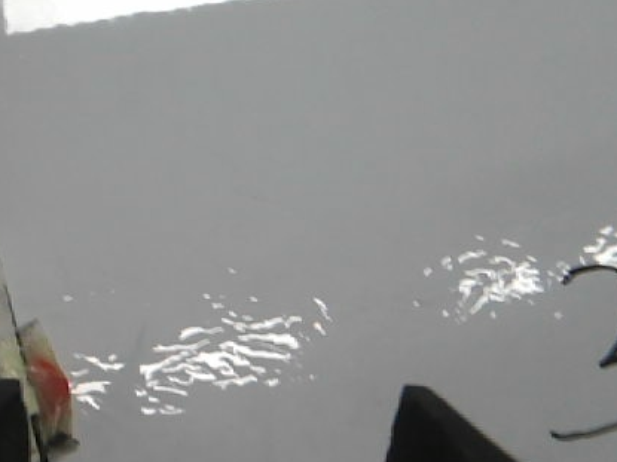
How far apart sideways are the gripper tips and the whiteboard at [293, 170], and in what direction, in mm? right by 39 mm
